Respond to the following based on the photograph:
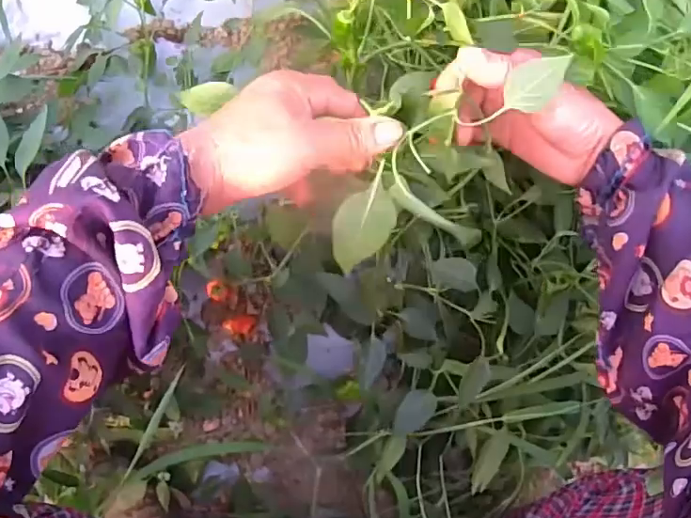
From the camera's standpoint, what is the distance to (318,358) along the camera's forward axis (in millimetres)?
647

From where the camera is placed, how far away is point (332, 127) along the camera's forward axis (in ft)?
1.065

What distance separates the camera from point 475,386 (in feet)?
1.360

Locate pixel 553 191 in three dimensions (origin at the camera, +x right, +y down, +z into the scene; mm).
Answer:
(175, -56, 460)

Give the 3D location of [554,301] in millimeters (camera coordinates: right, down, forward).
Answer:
(188, 37, 494)

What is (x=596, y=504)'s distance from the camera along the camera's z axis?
0.357 metres

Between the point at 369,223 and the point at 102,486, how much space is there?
43.2cm

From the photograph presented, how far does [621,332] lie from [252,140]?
0.268 metres

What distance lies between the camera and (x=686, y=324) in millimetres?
302

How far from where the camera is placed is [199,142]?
29.3 centimetres

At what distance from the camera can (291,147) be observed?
12.02 inches

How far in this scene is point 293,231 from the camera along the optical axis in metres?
0.489

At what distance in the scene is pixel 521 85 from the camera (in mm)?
321

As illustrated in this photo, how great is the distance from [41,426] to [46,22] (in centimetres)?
60.4

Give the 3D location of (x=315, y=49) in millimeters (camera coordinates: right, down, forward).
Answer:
(-36, -258, 680)
